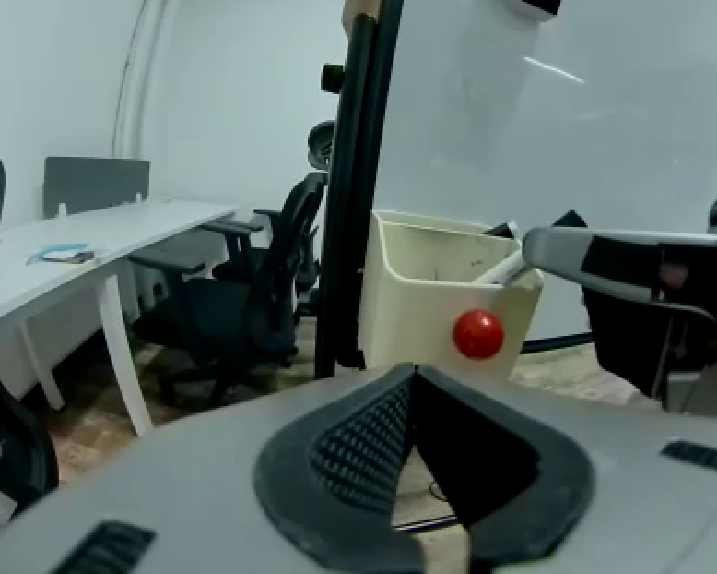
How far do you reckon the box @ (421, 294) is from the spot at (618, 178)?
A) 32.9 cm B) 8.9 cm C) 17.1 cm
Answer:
A
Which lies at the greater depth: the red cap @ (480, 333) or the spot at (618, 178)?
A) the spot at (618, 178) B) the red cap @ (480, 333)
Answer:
A
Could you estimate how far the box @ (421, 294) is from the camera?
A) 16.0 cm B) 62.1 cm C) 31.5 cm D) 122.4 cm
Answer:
A
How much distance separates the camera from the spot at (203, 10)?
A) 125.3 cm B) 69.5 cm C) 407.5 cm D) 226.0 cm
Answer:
A
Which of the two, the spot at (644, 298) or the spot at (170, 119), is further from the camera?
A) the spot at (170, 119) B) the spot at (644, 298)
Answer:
A
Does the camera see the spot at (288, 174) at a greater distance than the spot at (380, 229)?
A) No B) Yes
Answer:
B
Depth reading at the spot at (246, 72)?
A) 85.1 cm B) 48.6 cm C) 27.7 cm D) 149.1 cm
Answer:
D
